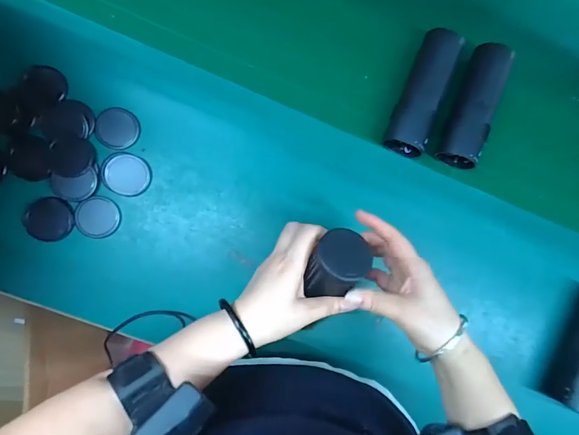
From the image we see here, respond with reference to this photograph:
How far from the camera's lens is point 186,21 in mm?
927

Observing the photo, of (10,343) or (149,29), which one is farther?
(10,343)

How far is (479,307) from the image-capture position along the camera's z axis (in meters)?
0.516

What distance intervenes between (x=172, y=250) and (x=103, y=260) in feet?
0.274

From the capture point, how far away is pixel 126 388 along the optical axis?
289 mm

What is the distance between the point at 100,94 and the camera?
48.9 cm

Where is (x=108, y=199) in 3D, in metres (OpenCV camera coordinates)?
(-0.225, -0.022, 0.485)

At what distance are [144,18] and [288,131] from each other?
24.38 inches

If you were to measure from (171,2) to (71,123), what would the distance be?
0.580 meters

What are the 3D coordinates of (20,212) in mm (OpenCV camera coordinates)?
(-325, -6, 477)

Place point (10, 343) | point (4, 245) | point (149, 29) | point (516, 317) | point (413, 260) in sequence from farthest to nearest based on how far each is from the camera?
point (10, 343) > point (149, 29) > point (516, 317) > point (4, 245) > point (413, 260)

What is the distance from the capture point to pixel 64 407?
274 mm

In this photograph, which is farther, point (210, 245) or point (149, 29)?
point (149, 29)

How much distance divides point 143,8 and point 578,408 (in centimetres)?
110.1

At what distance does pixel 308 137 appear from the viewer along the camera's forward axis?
0.513m

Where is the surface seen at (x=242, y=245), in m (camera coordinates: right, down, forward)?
(-0.060, 0.036, 0.500)

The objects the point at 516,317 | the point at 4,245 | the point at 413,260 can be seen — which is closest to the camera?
the point at 413,260

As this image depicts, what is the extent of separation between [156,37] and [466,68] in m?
0.720

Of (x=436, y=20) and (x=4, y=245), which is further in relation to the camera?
(x=436, y=20)

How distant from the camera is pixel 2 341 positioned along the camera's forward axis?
1112 mm

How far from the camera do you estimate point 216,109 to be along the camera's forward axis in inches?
19.69

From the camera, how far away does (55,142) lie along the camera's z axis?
475 mm

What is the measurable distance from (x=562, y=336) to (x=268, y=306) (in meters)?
0.462
